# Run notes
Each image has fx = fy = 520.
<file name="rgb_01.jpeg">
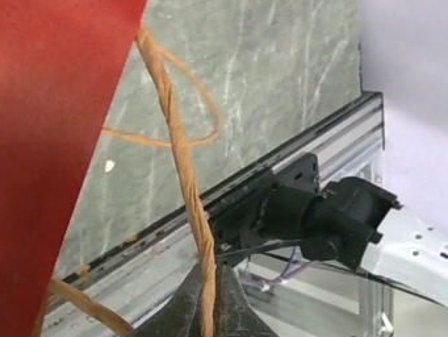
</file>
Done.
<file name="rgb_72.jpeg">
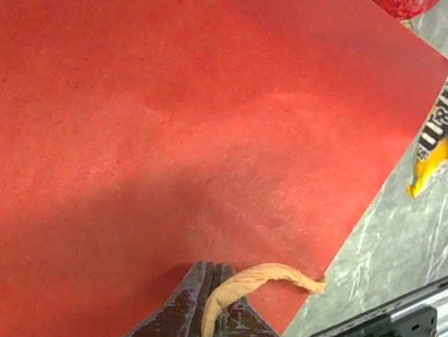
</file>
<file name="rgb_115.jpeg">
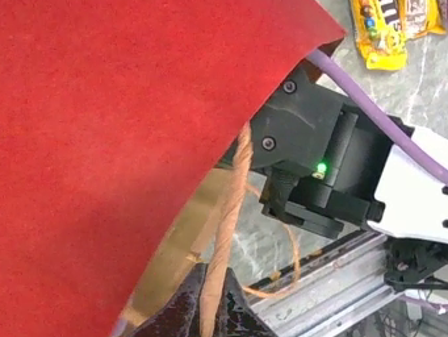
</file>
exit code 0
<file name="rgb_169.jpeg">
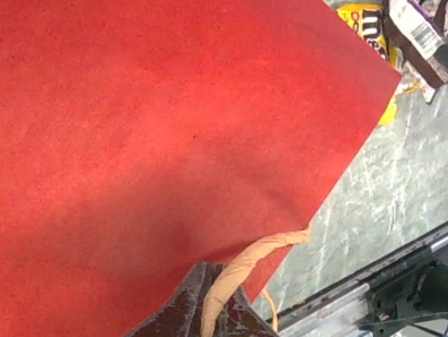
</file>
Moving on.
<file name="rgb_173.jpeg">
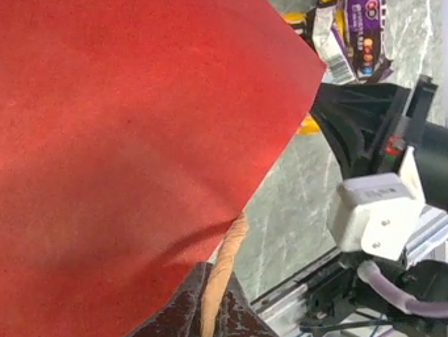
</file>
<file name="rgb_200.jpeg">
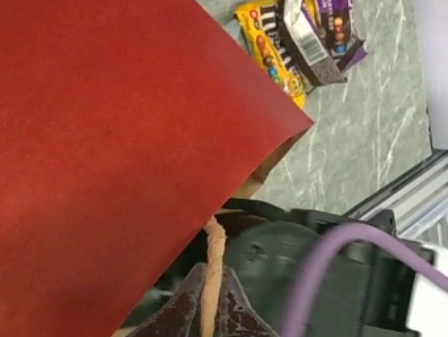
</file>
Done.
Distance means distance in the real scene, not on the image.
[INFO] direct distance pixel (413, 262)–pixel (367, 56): 464 millimeters
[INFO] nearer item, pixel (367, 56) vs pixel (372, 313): pixel (372, 313)
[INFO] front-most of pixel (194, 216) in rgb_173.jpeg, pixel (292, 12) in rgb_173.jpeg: pixel (194, 216) in rgb_173.jpeg
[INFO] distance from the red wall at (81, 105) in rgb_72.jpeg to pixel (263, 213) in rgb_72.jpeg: 59 millimeters
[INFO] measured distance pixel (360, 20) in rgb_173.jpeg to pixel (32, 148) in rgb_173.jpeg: 454 millimeters
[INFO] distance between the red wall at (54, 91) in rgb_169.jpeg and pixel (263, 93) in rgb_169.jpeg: 72 millimeters
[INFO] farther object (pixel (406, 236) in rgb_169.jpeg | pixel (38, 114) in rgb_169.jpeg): pixel (406, 236) in rgb_169.jpeg
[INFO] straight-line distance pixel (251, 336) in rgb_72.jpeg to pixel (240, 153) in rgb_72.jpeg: 68 millimeters
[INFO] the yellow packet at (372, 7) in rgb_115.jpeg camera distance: 504 millimeters
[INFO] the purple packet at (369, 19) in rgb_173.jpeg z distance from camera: 523 millimeters
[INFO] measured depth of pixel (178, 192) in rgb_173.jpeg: 156 millimeters
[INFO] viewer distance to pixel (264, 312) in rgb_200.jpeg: 200 millimeters
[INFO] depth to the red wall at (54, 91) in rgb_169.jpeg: 176 millimeters
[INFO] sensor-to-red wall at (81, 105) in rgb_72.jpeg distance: 138 millimeters
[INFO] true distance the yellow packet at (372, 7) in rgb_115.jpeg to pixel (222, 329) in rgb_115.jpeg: 471 millimeters
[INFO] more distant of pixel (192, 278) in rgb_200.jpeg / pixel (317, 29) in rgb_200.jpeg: pixel (317, 29) in rgb_200.jpeg
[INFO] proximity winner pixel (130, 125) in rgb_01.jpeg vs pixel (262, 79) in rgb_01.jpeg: pixel (130, 125) in rgb_01.jpeg
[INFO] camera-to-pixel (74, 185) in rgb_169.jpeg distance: 169 millimeters
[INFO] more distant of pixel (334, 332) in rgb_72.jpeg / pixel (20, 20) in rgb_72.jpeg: pixel (334, 332) in rgb_72.jpeg
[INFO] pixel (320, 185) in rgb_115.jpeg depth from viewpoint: 305 millimeters
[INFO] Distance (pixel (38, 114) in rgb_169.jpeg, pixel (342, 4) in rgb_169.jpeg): 411 millimeters
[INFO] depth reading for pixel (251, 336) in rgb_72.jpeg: 92 millimeters
